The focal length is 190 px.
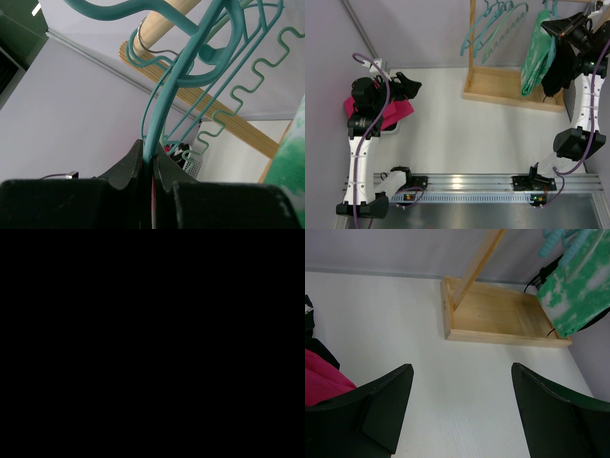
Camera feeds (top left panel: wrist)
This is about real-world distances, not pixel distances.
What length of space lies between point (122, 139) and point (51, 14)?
2.113ft

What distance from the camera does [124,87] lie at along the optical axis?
1013 mm

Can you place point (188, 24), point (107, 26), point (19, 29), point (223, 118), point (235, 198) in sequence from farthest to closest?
point (19, 29), point (107, 26), point (223, 118), point (188, 24), point (235, 198)

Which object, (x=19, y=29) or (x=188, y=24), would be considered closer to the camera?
(x=188, y=24)

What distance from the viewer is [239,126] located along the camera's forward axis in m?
0.479

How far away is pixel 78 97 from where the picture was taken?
93.8 centimetres

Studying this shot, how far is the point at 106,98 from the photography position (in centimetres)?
98.4

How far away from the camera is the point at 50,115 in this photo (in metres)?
0.899

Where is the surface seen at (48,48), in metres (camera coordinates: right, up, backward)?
(-0.502, 0.324, -0.892)

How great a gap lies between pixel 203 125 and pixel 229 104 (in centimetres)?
29.1

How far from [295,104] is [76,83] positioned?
2.991ft

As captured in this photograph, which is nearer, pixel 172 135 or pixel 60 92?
pixel 60 92

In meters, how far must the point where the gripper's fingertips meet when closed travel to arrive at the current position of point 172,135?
0.980

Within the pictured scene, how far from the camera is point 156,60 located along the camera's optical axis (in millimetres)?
311

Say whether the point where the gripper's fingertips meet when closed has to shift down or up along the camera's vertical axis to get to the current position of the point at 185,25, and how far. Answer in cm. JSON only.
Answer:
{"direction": "up", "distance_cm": 6.8}

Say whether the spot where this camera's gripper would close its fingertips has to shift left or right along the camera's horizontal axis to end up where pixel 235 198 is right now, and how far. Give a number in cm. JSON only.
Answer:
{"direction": "right", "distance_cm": 1.8}

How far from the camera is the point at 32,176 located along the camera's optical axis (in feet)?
2.866

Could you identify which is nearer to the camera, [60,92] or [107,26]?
[107,26]

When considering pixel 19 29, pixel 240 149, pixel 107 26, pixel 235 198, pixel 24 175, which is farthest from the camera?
pixel 19 29

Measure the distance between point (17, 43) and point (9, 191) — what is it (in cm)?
259.4

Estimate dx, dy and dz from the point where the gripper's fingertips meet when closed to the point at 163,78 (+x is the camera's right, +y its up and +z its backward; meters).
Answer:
(0.025, 0.094, -0.216)

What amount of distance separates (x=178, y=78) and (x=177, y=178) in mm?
53

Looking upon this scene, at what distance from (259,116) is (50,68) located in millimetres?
962

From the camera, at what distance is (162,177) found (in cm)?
7.5

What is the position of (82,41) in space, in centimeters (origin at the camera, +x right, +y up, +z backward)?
(-31.6, 33.6, -84.0)

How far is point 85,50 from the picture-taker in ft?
3.000

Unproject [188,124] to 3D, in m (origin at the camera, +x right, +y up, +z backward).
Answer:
(0.218, -0.053, -1.146)
